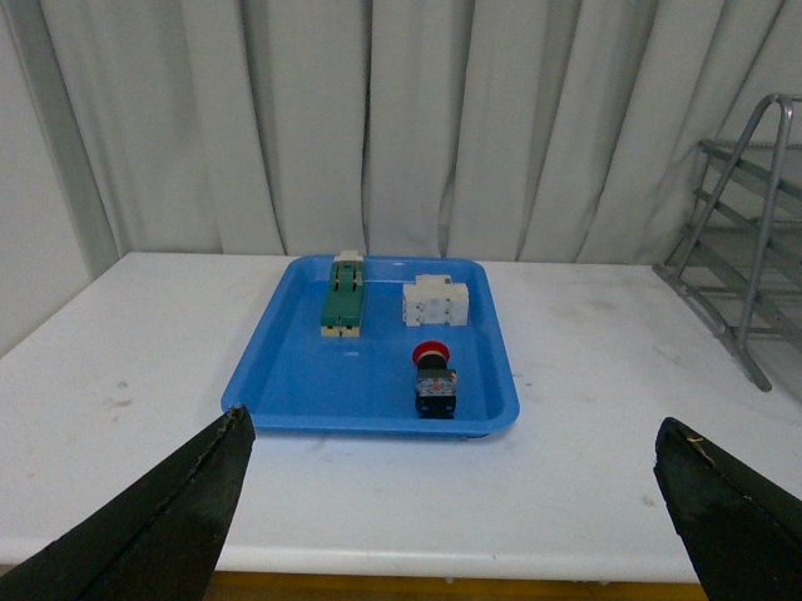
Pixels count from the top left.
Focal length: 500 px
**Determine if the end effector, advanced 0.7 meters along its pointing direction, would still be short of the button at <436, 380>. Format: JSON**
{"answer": false}

